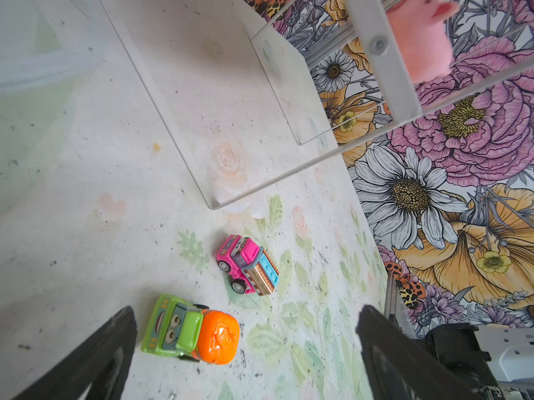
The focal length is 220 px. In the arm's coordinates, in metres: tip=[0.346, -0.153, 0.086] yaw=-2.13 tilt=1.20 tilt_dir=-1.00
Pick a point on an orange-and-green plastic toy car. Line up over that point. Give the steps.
Orange-and-green plastic toy car: pixel (191, 332)
Going straight down, the gripper lands at: (177, 326)
Offset right in the image: about 0.007 m
Offset up in the image: about -0.003 m
Image right, in the arm's axes = (cos(yaw), sin(yaw)) = (cos(-2.13), sin(-2.13)) = (-0.531, -0.848)
Image up, in the arm's axes = (-sin(yaw), cos(yaw)) = (0.848, -0.531)
Move = offset right * image right + offset up * image up = 0.007 * (-0.531, -0.848) + (-0.003) * (0.848, -0.531) = (-0.006, -0.004) m
Target = tip + move = (0.346, -0.153) + (-0.006, -0.004) = (0.340, -0.157) m
Distance to move = sqrt((-0.006)^2 + (-0.004)^2) = 0.007 m
Lined up before the move (within 0.02 m)? 0.007 < 0.02, so yes
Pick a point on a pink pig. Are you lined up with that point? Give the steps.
Pink pig: pixel (415, 18)
Going straight down, the gripper lands at: (177, 326)
Offset right in the image: about 0.026 m
Offset up in the image: about 0.131 m
Image right, in the arm's axes = (cos(yaw), sin(yaw)) = (cos(-2.13), sin(-2.13)) = (-0.531, -0.848)
Image up, in the arm's axes = (-sin(yaw), cos(yaw)) = (0.848, -0.531)
Move = offset right * image right + offset up * image up = 0.026 * (-0.531, -0.848) + 0.131 * (0.848, -0.531) = (0.097, -0.092) m
Target = tip + move = (0.346, -0.153) + (0.097, -0.092) = (0.443, -0.245) m
Distance to move = sqrt(0.097^2 + (-0.092)^2) = 0.134 m
Lined up (within 0.02 m)? 0.134 >= 0.02, so no
